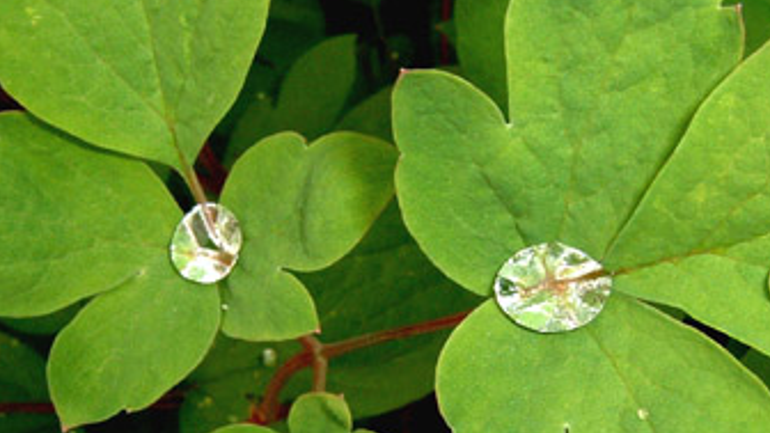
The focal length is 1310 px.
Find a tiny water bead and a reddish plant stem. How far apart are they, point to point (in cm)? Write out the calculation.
Tiny water bead: pixel (551, 287), depth ≈ 8.5 cm
Reddish plant stem: pixel (335, 351), depth ≈ 9.7 cm
Difference in the image plane ≈ 1.5 cm
Depth difference = 9.7 - 8.5 = 1.2 cm
Straight-line distance = √(difference in the image plane² + depth difference²) = √(1.5² + 1.2²) = 1.9 cm
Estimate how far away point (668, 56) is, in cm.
8.0
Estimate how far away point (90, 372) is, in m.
0.090
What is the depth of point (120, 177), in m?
0.092
